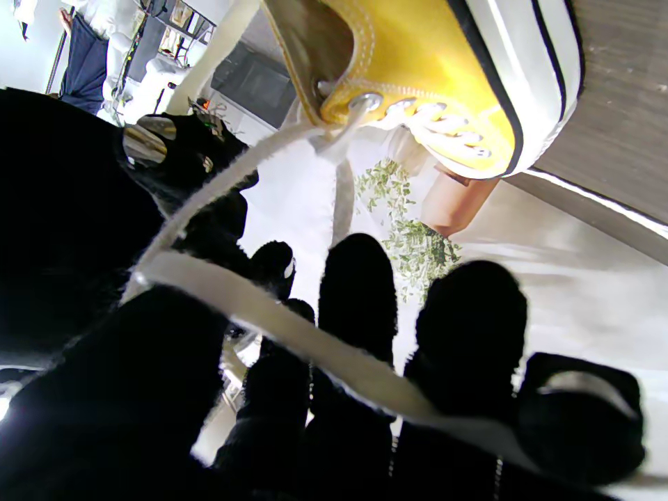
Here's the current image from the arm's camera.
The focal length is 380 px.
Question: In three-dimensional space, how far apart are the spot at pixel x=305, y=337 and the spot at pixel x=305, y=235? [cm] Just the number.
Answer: 61.0

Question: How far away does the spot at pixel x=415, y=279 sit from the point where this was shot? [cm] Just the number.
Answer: 54.2

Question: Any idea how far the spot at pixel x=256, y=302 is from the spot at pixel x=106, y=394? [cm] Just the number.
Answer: 2.9

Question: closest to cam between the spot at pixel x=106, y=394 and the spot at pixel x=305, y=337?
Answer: spot at pixel x=106, y=394

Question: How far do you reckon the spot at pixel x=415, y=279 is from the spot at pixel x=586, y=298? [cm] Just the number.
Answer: 21.4

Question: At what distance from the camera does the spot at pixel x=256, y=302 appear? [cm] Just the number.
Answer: 7.6

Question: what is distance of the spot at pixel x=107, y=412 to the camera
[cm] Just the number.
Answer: 5.4

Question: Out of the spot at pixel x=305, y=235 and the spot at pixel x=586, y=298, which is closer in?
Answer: spot at pixel x=586, y=298

